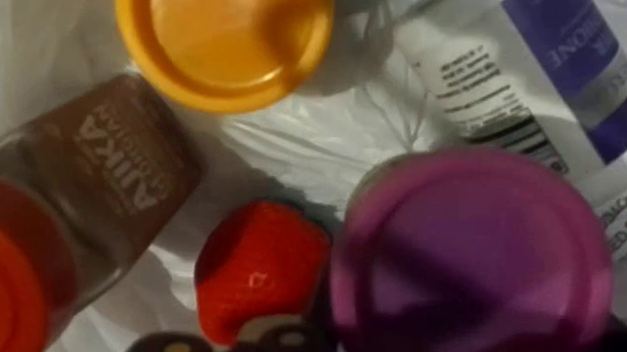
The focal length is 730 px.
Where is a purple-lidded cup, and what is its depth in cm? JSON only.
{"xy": [469, 286], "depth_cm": 13.2}
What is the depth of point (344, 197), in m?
0.230
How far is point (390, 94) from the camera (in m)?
0.218
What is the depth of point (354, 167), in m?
0.226
